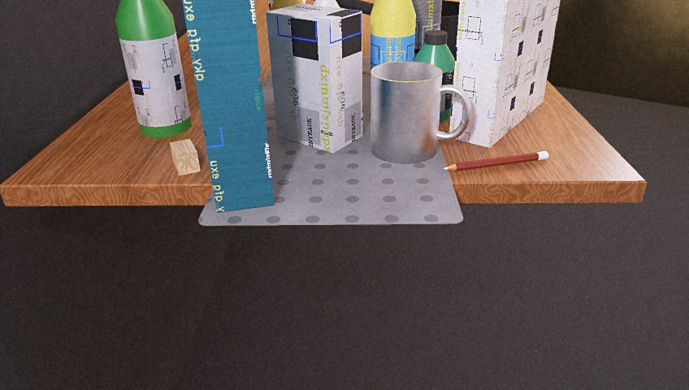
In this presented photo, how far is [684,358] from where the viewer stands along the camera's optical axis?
1.424 metres

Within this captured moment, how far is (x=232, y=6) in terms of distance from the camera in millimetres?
455

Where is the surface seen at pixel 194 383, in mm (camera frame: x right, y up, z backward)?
(-388, -487, -1390)

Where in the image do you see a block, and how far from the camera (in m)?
[184, 157], 0.616 m

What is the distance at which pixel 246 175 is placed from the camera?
1.750ft

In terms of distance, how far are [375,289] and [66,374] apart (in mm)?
991

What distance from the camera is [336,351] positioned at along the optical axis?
1474mm

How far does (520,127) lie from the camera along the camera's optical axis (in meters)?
0.723

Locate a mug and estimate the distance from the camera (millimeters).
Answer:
[410,111], 602 millimeters

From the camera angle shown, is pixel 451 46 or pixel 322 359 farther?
pixel 322 359

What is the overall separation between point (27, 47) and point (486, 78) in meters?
0.649

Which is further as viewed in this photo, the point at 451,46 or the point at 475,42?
the point at 451,46

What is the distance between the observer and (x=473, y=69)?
0.639 metres

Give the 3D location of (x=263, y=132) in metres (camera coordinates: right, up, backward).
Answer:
(-0.078, 0.060, -0.515)

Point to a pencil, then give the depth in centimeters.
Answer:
(498, 161), 61.9 centimeters

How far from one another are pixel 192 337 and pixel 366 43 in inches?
37.29

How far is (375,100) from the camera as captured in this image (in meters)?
0.618

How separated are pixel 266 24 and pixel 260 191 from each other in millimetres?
887

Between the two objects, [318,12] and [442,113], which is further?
[442,113]

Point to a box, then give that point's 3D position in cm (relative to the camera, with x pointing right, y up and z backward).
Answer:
(317,74), at (-3.2, 14.1, -62.6)

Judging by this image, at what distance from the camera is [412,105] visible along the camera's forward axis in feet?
1.962
